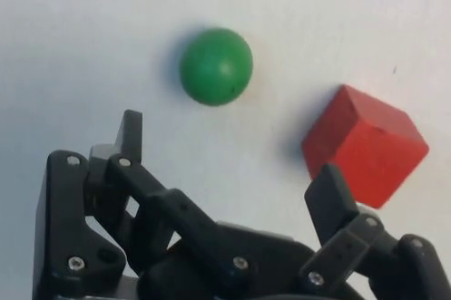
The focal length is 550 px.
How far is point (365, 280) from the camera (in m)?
0.469
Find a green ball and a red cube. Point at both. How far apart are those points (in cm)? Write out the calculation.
Green ball: pixel (218, 61), depth ≈ 30.9 cm
Red cube: pixel (361, 133), depth ≈ 32.1 cm
Difference across the image ≈ 9.2 cm
Depth difference = 32.1 − 30.9 = 1.2 cm
Total distance = √(difference across the image² + depth difference²) = √(9.2² + 1.2²) = 9.3 cm
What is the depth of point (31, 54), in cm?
35.4
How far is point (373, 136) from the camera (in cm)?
32.1
